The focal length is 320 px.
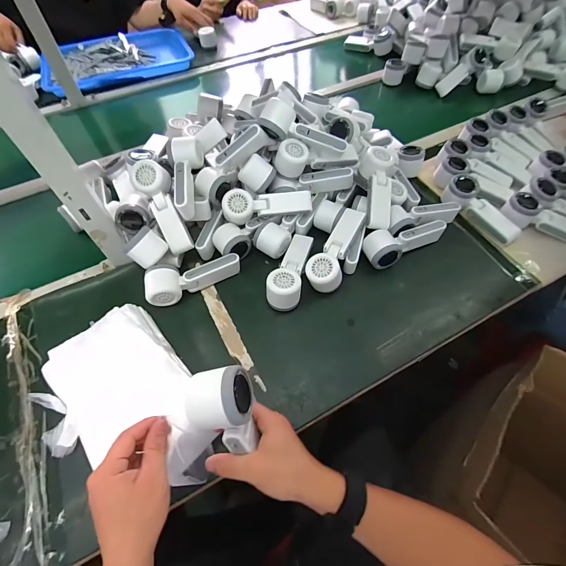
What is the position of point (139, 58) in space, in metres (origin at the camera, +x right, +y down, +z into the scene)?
(-0.503, -0.786, 1.107)

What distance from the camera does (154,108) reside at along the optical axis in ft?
4.901

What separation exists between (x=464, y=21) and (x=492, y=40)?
9.7 centimetres

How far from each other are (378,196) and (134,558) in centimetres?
58.9

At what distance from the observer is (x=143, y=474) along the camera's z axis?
0.304 m

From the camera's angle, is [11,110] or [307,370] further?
[307,370]

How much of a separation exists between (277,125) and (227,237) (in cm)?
21.7

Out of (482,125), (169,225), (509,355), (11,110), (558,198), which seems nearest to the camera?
(11,110)

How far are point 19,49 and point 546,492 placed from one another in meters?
2.239

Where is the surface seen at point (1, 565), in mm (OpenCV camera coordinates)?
(-338, 340, 381)

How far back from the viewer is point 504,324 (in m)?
0.939

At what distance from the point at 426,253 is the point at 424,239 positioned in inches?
1.22

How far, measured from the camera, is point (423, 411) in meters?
1.289

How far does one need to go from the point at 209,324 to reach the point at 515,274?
556 mm

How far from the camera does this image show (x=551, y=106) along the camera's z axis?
0.788m

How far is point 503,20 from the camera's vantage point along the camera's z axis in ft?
2.978

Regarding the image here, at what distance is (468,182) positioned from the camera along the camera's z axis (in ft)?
2.036

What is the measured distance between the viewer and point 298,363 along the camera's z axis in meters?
0.510

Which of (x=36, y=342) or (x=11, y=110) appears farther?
(x=36, y=342)

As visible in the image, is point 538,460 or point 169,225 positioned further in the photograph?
point 538,460

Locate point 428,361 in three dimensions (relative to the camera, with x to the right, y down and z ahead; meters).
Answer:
(0.602, 0.326, 1.310)

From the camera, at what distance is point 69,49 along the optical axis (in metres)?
1.097

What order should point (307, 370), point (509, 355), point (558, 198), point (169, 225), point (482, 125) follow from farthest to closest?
point (509, 355) > point (482, 125) > point (558, 198) > point (169, 225) > point (307, 370)
